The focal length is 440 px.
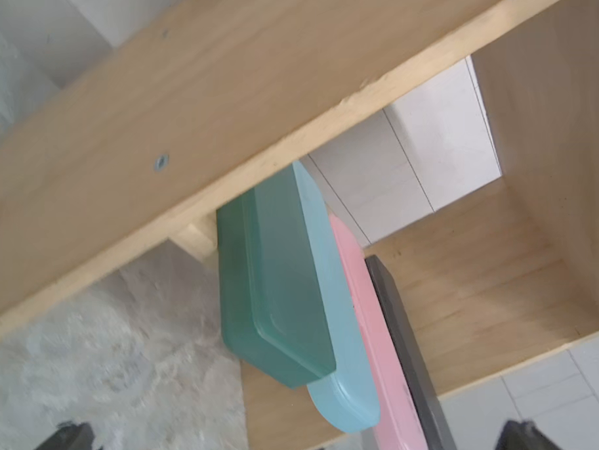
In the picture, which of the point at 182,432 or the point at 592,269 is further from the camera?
the point at 182,432

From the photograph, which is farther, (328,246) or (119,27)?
(119,27)

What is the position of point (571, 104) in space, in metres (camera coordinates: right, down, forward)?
(0.157, -0.065, 0.249)

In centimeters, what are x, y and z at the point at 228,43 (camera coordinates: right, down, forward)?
(-4.4, -10.4, 26.1)

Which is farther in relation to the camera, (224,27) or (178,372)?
(178,372)

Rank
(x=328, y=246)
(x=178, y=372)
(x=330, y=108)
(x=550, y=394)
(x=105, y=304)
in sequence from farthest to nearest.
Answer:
(x=550, y=394), (x=178, y=372), (x=105, y=304), (x=328, y=246), (x=330, y=108)

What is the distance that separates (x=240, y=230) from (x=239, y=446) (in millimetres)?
365

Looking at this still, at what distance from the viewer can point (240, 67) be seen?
0.783ft

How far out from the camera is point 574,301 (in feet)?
1.450

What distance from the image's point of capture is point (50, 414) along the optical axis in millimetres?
340

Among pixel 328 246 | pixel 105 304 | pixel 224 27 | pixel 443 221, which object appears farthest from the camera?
pixel 443 221

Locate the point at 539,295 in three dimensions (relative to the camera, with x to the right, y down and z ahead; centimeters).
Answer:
(24.7, 6.7, 45.9)

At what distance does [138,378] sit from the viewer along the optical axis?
0.432m

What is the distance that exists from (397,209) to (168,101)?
0.574 metres

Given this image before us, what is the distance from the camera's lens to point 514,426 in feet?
0.294

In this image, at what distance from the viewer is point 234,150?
0.204m

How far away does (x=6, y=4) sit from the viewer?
460 mm

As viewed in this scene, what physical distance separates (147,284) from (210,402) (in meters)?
0.143

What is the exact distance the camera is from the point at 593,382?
2.670 ft

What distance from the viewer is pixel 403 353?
1.413 feet

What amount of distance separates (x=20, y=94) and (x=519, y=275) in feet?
1.802

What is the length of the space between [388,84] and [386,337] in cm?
26.9

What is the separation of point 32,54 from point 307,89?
1.498 feet
